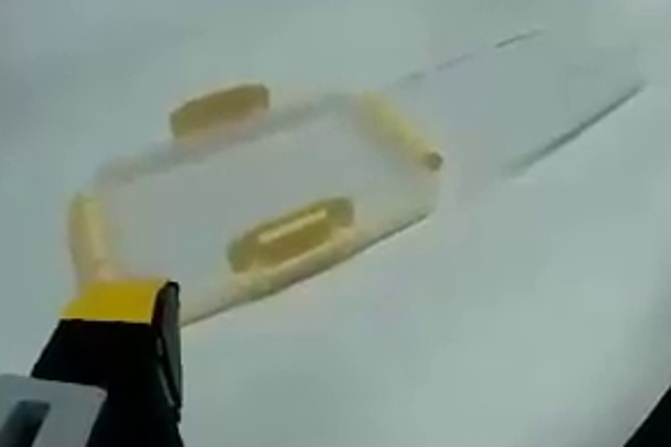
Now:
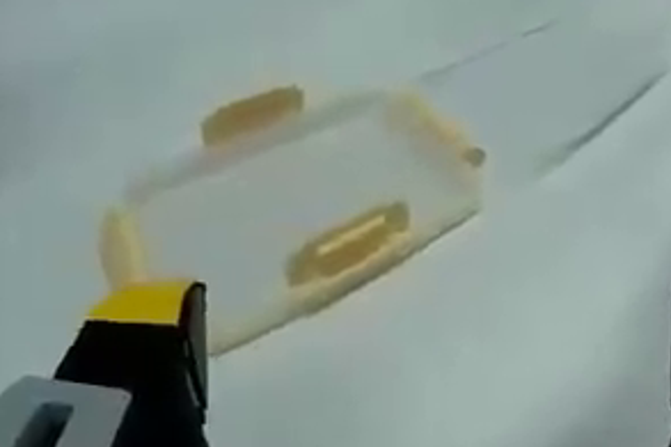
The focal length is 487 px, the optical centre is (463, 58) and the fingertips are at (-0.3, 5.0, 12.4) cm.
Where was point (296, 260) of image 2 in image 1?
[238, 247]
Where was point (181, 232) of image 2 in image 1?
[144, 220]
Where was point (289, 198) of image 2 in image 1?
[246, 191]
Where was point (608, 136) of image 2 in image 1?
[576, 146]
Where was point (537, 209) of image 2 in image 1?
[492, 214]
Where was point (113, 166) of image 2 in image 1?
[91, 153]
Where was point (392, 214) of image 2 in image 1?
[335, 209]
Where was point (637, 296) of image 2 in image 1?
[601, 304]
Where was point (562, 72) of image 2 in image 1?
[536, 82]
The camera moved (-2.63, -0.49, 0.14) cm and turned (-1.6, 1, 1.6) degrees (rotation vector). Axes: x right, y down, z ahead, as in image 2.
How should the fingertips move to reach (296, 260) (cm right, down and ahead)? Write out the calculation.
Match in image 1: (238, 247)
Lens distortion: too large to triangulate
Depth ≈ 17.4 cm
Right of the camera ≈ -6.6 cm
Down from the camera ≈ 8.0 cm
From the fingertips = (right, down, depth) − fingertips = (-6.6, 8.0, 17.4) − (-0.3, 5.0, 12.4) = (-6.3, 3.0, 5.0) cm
Is that point where the fingertips would close? no
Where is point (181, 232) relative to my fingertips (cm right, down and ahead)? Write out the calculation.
Match in image 1: (144, 220)
Lens distortion: too large to triangulate
Depth ≈ 19.7 cm
Right of the camera ≈ -13.7 cm
Down from the camera ≈ 8.5 cm
From the fingertips = (right, down, depth) − fingertips = (-13.7, 8.5, 19.7) − (-0.3, 5.0, 12.4) = (-13.4, 3.5, 7.3) cm
Is that point where the fingertips would close? no
